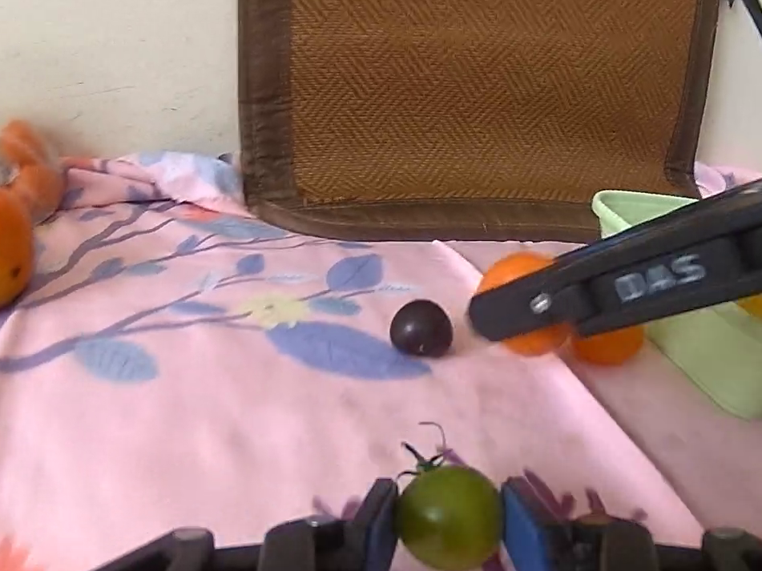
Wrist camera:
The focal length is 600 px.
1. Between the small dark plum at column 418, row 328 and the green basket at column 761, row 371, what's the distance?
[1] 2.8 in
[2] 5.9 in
2
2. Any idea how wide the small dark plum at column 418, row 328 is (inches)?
1.1 in
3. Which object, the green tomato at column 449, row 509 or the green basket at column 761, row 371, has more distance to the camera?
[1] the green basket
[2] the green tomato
1
